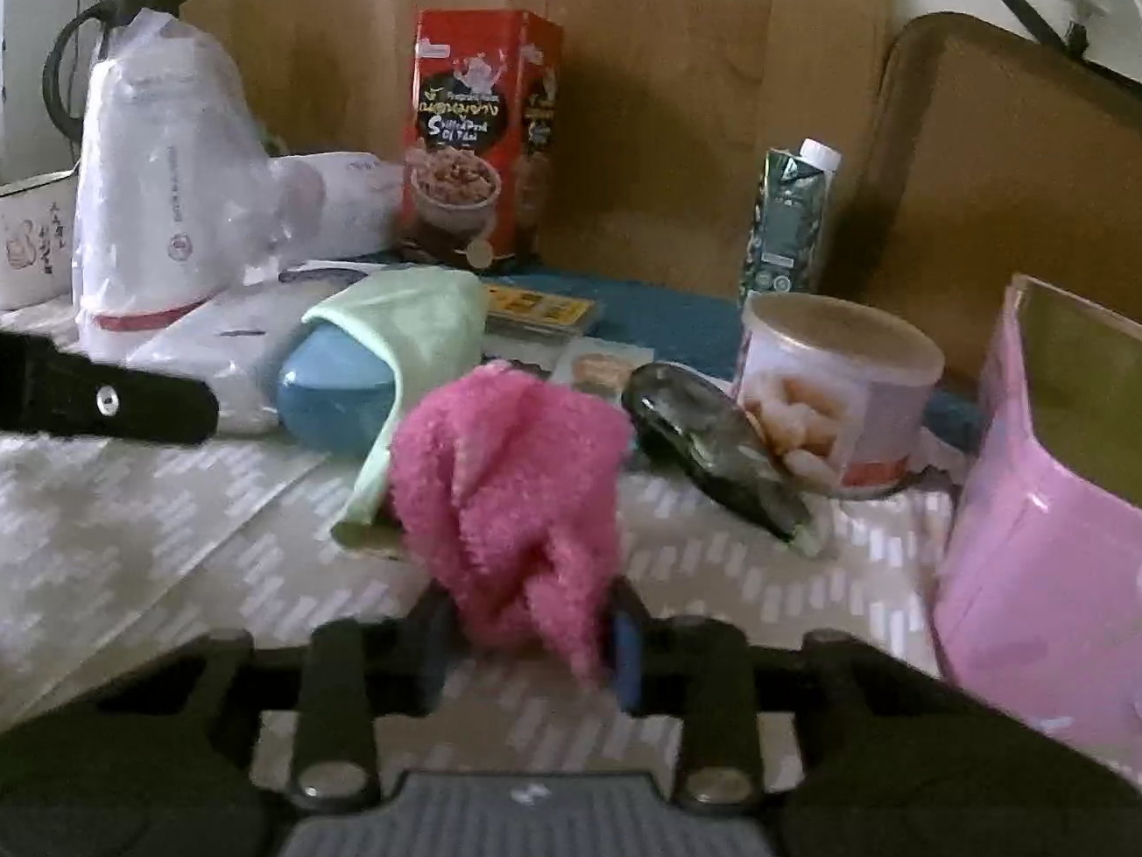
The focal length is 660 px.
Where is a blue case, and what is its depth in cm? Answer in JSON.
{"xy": [334, 393], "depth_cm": 21.2}
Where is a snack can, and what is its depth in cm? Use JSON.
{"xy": [836, 393], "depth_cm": 21.3}
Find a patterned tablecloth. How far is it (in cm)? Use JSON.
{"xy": [61, 523], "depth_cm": 18.3}
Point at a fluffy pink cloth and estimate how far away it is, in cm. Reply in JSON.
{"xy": [511, 478], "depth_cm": 12.8}
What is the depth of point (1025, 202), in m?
0.352
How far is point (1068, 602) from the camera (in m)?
0.120
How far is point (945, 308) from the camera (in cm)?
41.6
